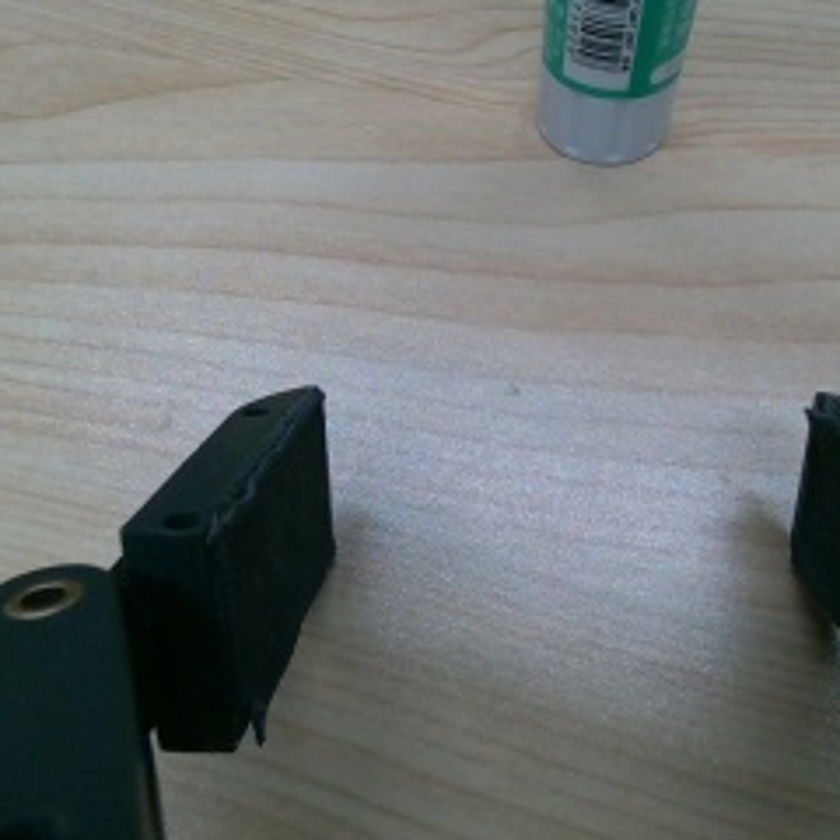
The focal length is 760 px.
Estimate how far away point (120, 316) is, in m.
0.124
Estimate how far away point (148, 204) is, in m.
0.135
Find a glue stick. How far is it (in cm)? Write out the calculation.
Location: (614, 40)
Opposite edges: (544, 82), (673, 82)
Apparent span = 673 - 544 = 129 px
Real span: about 2.2 cm
Depth = focal length * real span / apparent span = 760 * 2.2 / 129 = 13.0 cm
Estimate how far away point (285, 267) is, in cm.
12.9
